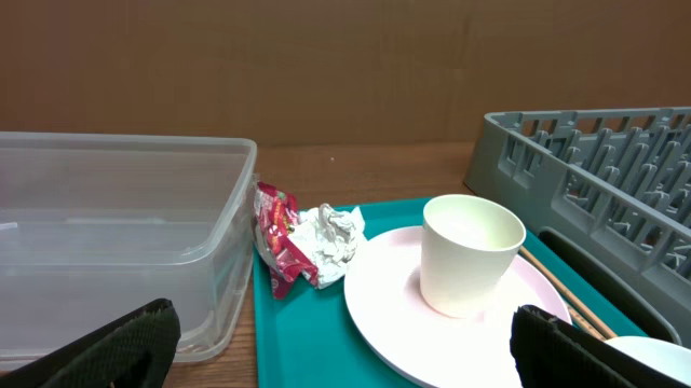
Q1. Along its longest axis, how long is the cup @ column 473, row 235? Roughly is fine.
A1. Roughly 10 cm

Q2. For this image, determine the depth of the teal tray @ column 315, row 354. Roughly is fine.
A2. Roughly 27 cm

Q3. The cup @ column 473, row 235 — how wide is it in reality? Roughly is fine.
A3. Roughly 7 cm

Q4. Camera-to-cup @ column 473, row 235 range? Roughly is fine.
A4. Roughly 30 cm

